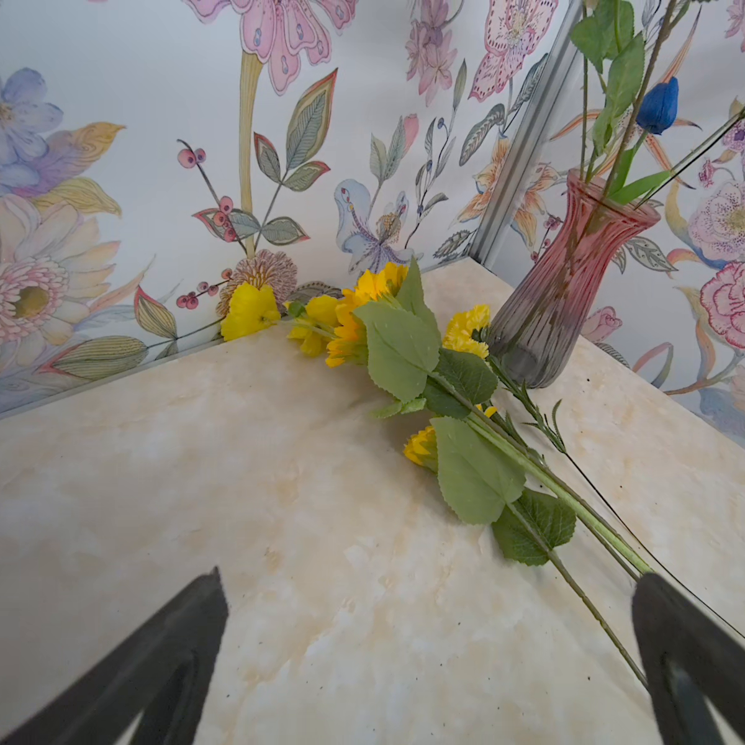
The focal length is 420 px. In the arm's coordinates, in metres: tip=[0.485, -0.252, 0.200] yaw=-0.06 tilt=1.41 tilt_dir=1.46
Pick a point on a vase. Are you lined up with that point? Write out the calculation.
Vase: pixel (537, 324)
Where the gripper would land if lowered straight down: below the image
Offset right in the image ≈ 0.161 m
Offset up in the image ≈ 0.355 m
Image right, in the arm's axes = (cos(yaw), sin(yaw)) = (cos(-0.06), sin(-0.06)) = (0.998, -0.060)
Image up, in the arm's axes = (-sin(yaw), cos(yaw)) = (0.060, 0.998)
Move = offset right * image right + offset up * image up = 0.161 * (0.998, -0.060) + 0.355 * (0.060, 0.998) = (0.182, 0.345) m
New position = tip + move = (0.485, -0.252) + (0.182, 0.345) = (0.667, 0.093) m
Length of the move = sqrt(0.182^2 + 0.345^2) = 0.390 m
Lined up (within 0.02 m)? 0.390 >= 0.02, so no
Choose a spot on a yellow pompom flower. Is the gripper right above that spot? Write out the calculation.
Yellow pompom flower: pixel (251, 316)
Where the gripper would land if lowered straight down: below the image
Offset right in the image ≈ -0.131 m
Offset up in the image ≈ 0.309 m
Image right, in the arm's axes = (cos(yaw), sin(yaw)) = (cos(-0.06), sin(-0.06)) = (0.998, -0.060)
Image up, in the arm's axes = (-sin(yaw), cos(yaw)) = (0.060, 0.998)
Move = offset right * image right + offset up * image up = -0.131 * (0.998, -0.060) + 0.309 * (0.060, 0.998) = (-0.112, 0.316) m
New position = tip + move = (0.485, -0.252) + (-0.112, 0.316) = (0.373, 0.064) m
Length of the move = sqrt((-0.112)^2 + 0.316^2) = 0.335 m
Lined up (within 0.02 m)? 0.335 >= 0.02, so no
